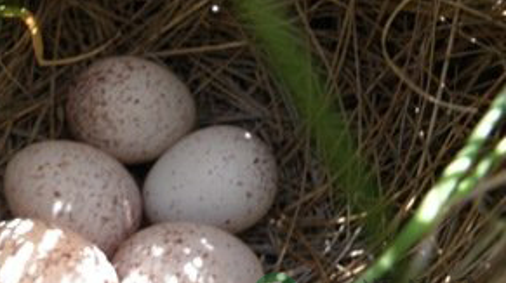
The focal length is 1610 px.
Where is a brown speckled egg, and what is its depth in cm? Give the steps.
Position in the image: (75, 191)
Opposite edges: (7, 164), (139, 217)
Apparent size = sqrt((139 - 7)^2 + (217 - 164)^2) = 142 px
Physical size ≈ 3.7 cm
Distance from the camera = focal length * physical size / apparent size = 1610 * 3.7 / 142 = 42.0 cm
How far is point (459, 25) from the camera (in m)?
0.418
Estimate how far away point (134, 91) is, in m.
0.436
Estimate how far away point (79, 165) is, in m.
0.419
